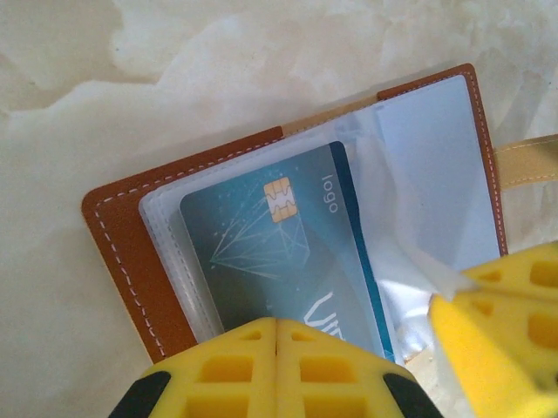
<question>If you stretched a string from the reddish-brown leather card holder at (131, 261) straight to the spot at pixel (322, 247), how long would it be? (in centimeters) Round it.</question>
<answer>5 cm.</answer>
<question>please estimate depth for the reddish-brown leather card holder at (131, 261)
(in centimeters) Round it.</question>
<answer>9 cm.</answer>
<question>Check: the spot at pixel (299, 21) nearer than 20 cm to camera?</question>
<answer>Yes.</answer>
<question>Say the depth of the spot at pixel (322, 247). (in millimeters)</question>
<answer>102 mm.</answer>
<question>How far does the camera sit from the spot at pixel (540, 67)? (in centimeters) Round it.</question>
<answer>19 cm.</answer>
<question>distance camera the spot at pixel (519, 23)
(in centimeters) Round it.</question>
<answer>17 cm.</answer>
